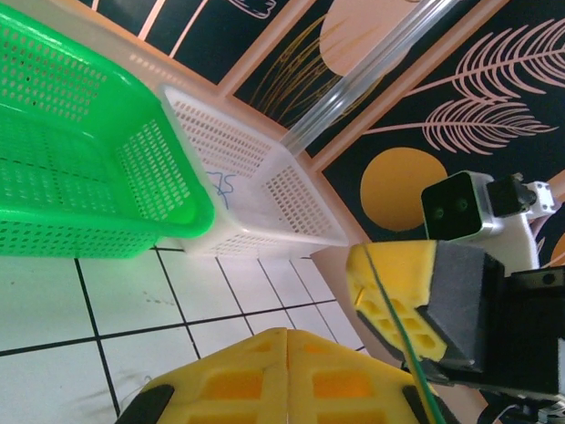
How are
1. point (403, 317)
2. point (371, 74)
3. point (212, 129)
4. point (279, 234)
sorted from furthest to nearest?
point (371, 74)
point (212, 129)
point (279, 234)
point (403, 317)

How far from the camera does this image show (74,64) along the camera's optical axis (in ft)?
1.327

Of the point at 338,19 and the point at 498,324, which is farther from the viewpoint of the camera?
the point at 338,19

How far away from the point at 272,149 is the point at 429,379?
1.931 feet

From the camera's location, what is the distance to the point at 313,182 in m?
0.859

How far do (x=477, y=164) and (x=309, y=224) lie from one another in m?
0.335

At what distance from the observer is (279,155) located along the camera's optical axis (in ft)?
2.431

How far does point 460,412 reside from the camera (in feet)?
2.056

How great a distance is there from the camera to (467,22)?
71.6 cm

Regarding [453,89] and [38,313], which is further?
[453,89]

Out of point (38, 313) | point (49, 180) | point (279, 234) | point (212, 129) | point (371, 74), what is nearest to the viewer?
point (38, 313)

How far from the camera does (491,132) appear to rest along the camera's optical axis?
2.196 ft

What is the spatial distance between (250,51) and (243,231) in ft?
1.282

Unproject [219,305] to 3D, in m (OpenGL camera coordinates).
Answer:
(-0.079, -0.117, -0.446)

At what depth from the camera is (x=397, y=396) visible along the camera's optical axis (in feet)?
0.199

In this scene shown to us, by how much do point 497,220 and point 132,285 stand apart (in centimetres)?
32.8

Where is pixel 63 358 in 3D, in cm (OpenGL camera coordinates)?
(-16.9, -11.3, -27.2)

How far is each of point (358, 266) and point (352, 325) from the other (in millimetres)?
571

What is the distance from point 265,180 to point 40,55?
44.7 centimetres

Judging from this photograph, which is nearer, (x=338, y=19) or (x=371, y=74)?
(x=338, y=19)

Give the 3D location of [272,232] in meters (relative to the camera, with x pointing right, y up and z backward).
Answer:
(-0.013, -0.025, -0.438)

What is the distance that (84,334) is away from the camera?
0.297 m

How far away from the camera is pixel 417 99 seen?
0.752 metres
